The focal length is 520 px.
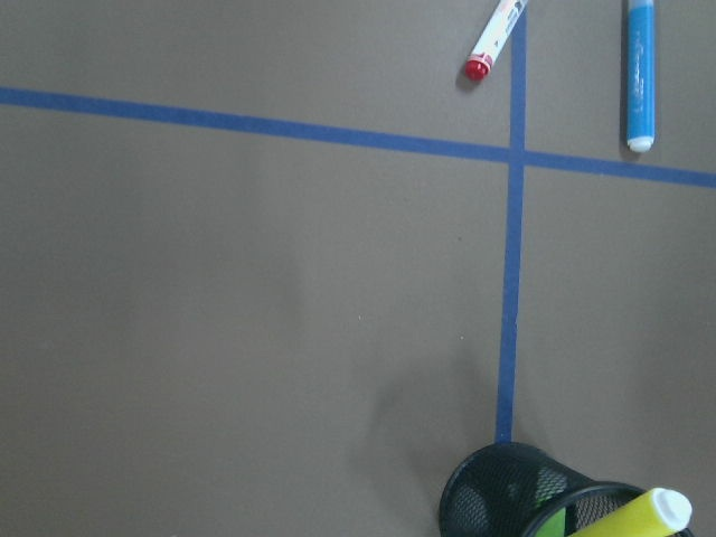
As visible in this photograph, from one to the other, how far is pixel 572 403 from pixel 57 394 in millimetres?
286

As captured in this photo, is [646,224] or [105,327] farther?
[646,224]

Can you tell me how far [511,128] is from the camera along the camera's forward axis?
318mm

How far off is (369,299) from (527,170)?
0.125 metres

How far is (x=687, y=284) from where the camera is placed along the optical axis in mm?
322

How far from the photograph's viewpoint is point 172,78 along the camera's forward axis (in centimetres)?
29.6

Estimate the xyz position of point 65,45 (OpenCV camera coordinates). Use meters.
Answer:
(-0.164, -0.127, 0.290)

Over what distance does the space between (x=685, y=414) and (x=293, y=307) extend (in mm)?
245

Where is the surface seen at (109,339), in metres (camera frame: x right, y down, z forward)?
(-0.133, 0.037, 0.278)

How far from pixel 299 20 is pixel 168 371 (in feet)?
0.708

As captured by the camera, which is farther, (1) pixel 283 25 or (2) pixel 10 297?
(1) pixel 283 25

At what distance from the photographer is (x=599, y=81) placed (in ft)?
1.076

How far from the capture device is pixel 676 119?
13.08 inches

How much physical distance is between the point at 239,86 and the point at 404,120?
98mm

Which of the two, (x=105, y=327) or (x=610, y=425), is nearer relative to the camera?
(x=105, y=327)

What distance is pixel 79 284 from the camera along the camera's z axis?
0.916 ft

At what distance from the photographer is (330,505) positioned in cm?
28.3

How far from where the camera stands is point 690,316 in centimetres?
32.0

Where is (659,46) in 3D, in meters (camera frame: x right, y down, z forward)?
(0.196, -0.146, 0.336)

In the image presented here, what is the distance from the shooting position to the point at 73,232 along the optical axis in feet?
0.923

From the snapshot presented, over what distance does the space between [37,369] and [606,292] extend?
325 mm
